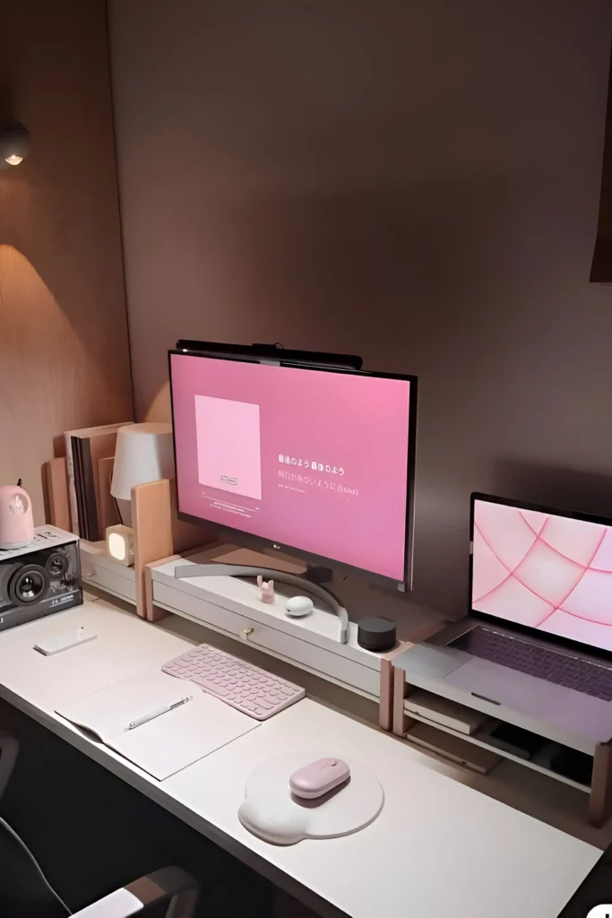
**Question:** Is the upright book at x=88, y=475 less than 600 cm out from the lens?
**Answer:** yep

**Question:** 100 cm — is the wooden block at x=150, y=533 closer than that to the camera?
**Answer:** nope

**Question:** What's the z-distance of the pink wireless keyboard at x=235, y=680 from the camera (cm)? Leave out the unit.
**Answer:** 215

